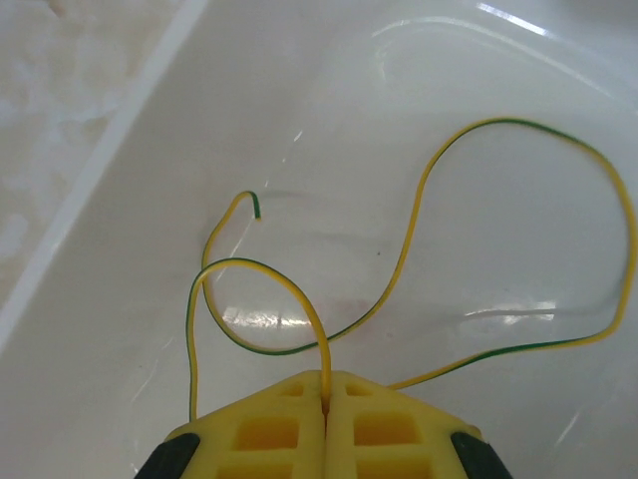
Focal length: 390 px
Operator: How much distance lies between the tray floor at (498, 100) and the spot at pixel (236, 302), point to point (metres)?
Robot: I'd say 0.115 m.
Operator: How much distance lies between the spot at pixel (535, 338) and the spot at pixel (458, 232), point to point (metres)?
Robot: I'd say 0.043 m.
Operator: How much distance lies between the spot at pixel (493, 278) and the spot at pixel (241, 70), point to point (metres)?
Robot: I'd say 0.101 m.
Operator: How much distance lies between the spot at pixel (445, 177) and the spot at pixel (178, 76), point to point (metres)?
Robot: I'd say 0.088 m.
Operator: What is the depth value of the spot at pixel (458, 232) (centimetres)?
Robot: The spot at pixel (458, 232) sits about 13.2 cm away.
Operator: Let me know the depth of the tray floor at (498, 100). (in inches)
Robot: Roughly 5.1 in from the viewpoint.
